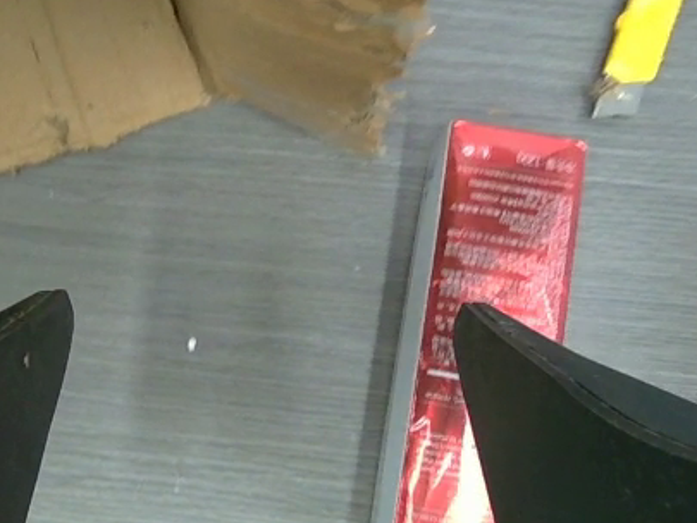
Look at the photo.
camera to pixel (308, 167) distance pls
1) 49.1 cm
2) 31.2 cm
2)
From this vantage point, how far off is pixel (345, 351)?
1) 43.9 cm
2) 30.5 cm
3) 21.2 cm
2)
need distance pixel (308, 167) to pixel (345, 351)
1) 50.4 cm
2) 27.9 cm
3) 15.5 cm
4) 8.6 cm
4)
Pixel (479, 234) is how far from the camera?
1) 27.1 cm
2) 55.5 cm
1)
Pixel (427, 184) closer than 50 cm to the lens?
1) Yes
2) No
1)
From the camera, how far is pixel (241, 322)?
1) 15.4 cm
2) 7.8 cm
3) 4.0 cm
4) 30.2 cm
4)
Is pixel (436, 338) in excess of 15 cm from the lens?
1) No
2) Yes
2)
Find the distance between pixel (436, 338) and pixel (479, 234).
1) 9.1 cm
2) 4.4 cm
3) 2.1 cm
2)
